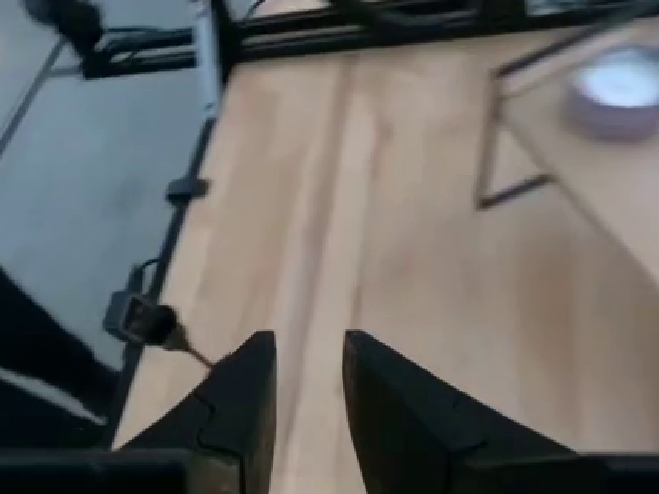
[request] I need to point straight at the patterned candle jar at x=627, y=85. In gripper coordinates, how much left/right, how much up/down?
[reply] 9.2 inches right; 2.1 inches up
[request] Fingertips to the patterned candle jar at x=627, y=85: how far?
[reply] approx. 13.7 inches
